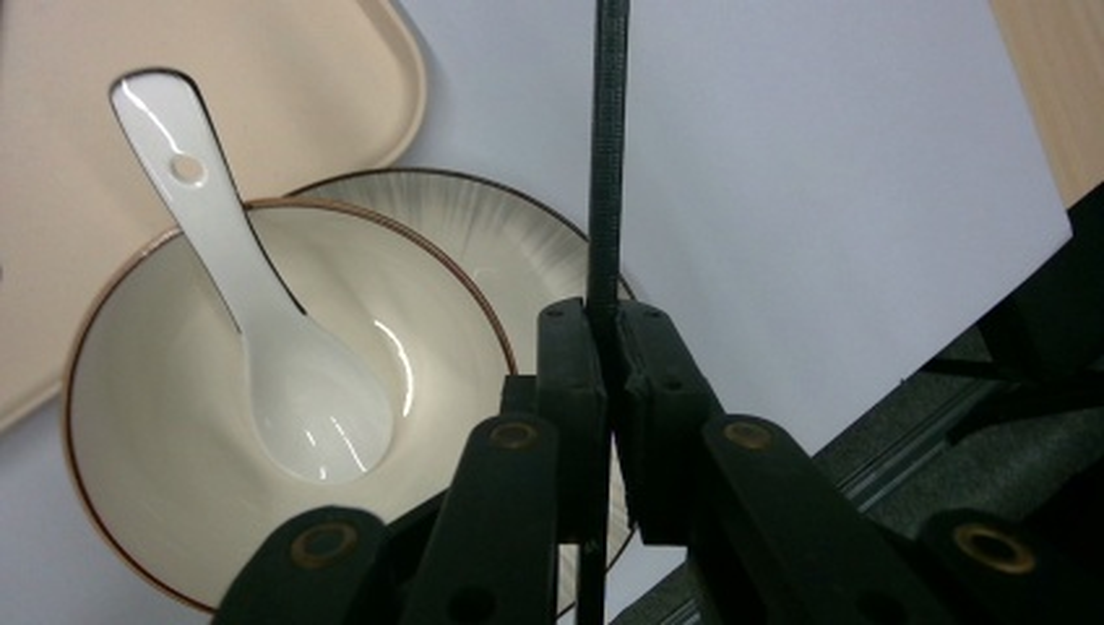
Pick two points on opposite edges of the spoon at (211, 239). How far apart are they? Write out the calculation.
Physical span ≈ 13.5 cm
Edge pixels: (114, 83), (360, 476)
Apparent span = √((360 − 114)² + (476 − 83)²) = 464 px
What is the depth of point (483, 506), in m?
0.061
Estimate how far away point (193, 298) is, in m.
0.160
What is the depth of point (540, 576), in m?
0.051
